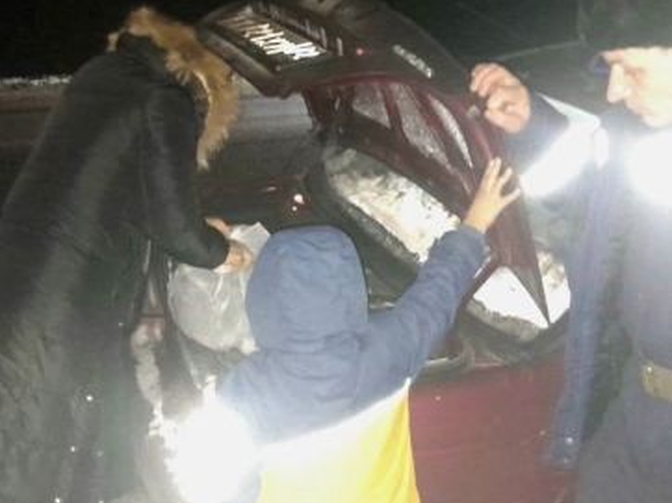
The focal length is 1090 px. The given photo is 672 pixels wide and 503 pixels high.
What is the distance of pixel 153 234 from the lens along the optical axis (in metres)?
3.27

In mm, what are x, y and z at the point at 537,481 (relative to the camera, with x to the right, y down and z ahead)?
(582, 666, 3174)

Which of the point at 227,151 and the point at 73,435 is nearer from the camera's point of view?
the point at 73,435

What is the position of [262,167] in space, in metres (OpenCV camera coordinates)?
(-0.52, -0.59, 7.76)

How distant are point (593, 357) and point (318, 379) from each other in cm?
82

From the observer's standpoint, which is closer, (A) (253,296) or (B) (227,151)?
(A) (253,296)

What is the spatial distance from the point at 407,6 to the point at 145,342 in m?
10.2

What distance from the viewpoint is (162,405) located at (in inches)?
131

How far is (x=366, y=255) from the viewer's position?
3604 millimetres

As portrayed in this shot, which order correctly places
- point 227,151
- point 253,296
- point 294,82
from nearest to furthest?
point 253,296 → point 294,82 → point 227,151

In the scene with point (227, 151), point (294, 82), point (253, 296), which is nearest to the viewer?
point (253, 296)

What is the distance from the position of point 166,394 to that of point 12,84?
266 inches

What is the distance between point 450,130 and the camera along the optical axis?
322 centimetres

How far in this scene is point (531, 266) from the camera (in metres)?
3.02

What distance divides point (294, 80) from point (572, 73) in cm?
258

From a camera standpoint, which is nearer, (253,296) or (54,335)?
(253,296)

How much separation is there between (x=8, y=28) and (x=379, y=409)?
10186mm

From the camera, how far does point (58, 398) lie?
3.24 meters

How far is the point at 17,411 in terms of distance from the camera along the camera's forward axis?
3207mm

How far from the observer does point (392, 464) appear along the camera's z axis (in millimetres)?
2573

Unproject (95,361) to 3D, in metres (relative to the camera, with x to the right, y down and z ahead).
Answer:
(-0.73, 0.33, 3.29)

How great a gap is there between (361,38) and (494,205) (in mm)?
594

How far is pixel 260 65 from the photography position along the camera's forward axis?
9.74 ft
